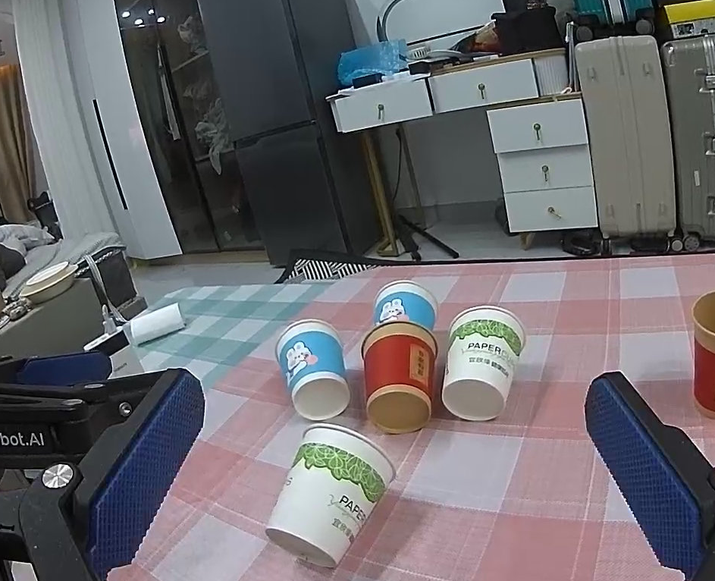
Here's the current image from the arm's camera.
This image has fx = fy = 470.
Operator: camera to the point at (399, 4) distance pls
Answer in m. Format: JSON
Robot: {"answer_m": 1.87}
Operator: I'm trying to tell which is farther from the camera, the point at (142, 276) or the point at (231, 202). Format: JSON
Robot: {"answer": "point at (142, 276)"}
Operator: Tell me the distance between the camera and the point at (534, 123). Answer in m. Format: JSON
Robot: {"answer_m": 1.47}
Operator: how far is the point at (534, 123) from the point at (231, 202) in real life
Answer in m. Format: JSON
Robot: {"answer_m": 1.67}
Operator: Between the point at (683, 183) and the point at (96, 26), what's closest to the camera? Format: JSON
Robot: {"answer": "point at (683, 183)"}
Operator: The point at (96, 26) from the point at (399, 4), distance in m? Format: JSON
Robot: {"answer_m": 2.01}
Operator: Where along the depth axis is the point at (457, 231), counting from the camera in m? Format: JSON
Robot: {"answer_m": 2.18}
